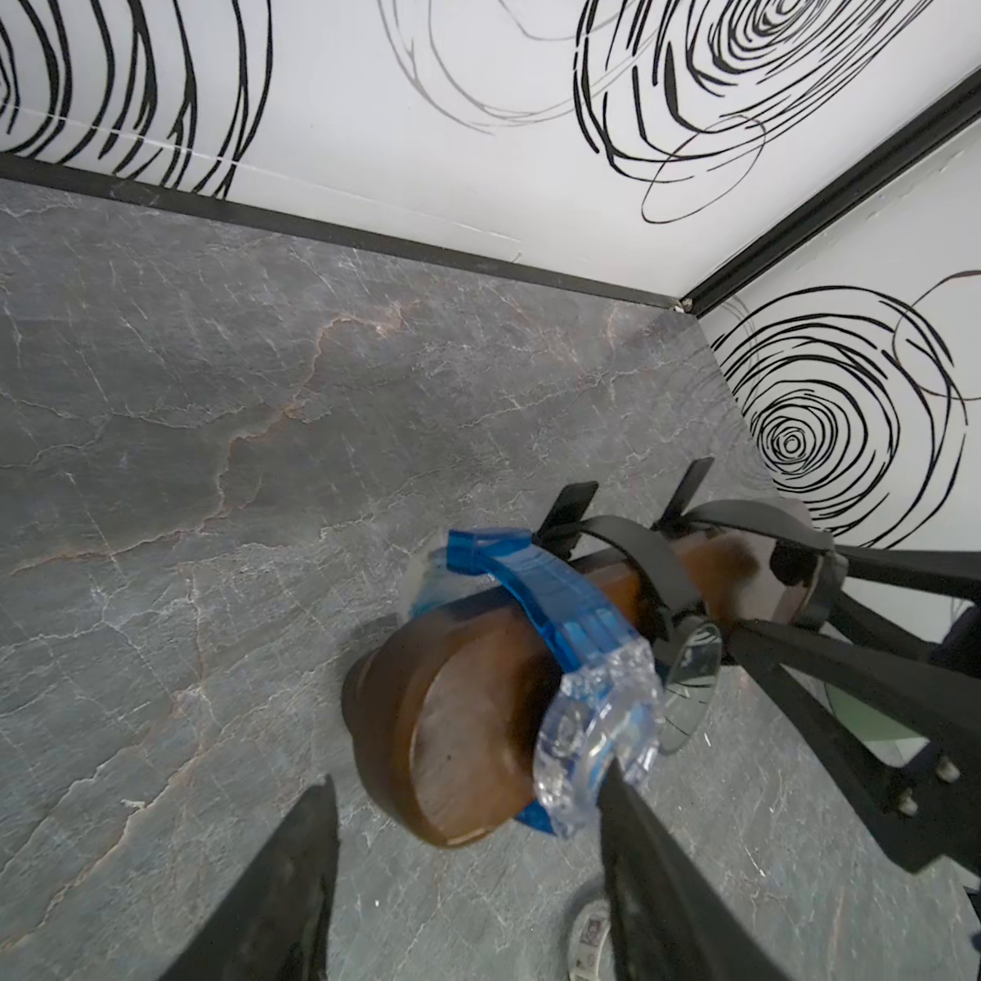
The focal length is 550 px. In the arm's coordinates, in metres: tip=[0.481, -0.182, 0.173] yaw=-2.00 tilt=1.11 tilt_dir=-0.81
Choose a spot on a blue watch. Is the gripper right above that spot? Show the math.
Blue watch: at (598, 729)
Where the gripper would land: (416, 808)
Gap right in the picture ≈ 0.034 m
Gap up in the picture ≈ 0.014 m
Picture right, in the arm's axes = (cos(yaw), sin(yaw)) = (cos(-2.00), sin(-2.00)) = (-0.416, -0.909)
Picture up, in the arm's axes = (-sin(yaw), cos(yaw)) = (0.909, -0.416)
Move = gap right · picture right + gap up · picture up = 0.034 · (-0.416, -0.909) + 0.014 · (0.909, -0.416) = (-0.001, -0.037) m
Target = tip + move = (0.481, -0.182) + (-0.001, -0.037) = (0.480, -0.219) m
Length of the move = √((-0.001)² + (-0.037)²) = 0.037 m
Lined up (within 0.02 m)? 0.037 ≥ 0.02, so no
